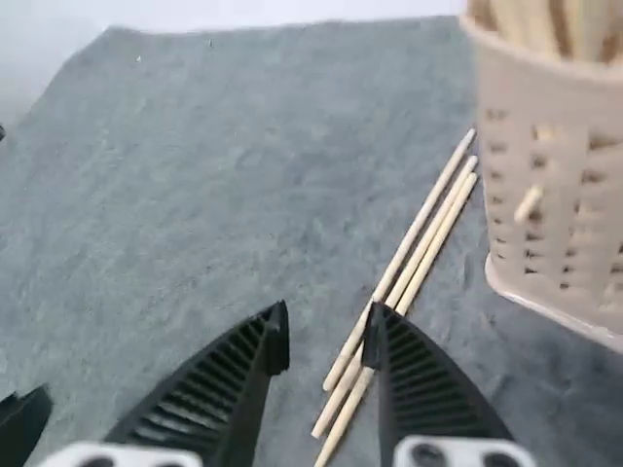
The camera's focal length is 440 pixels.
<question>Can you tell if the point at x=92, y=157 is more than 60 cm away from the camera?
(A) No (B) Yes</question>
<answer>(A) No</answer>
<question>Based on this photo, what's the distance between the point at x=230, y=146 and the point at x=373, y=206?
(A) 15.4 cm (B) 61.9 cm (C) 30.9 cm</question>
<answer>(A) 15.4 cm</answer>
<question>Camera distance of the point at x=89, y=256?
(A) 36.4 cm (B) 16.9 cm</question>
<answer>(A) 36.4 cm</answer>
